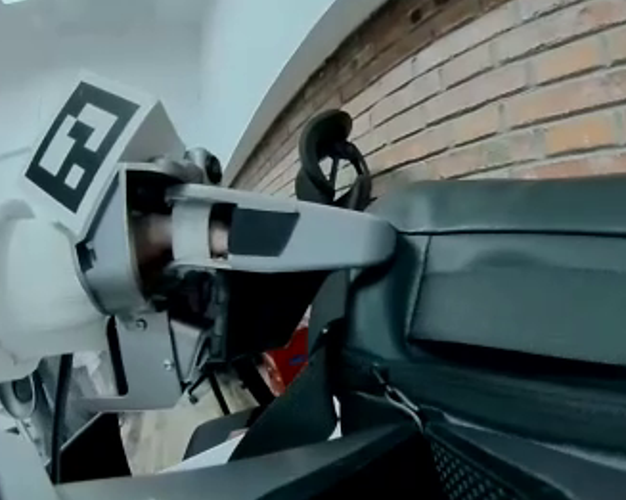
Estimate the camera's range to point <529, 50>. Measure in inches. -> 12.4
What's the camera depth reading for point <443, 387> in inches? -> 4.1
If you measured straight from point <529, 50> to point <314, 27> with a ruler, what would you get in inches? -> 19.6
Need the camera-distance difference: point <291, 33> minus point <314, 27>. Measure in inches. -> 4.3
Figure out whether point <362, 20> or point <577, 148> is nearer the camera. -> point <577, 148>
Does point <188, 190> fall at a range of less than 2 in from the camera? -> Nope.
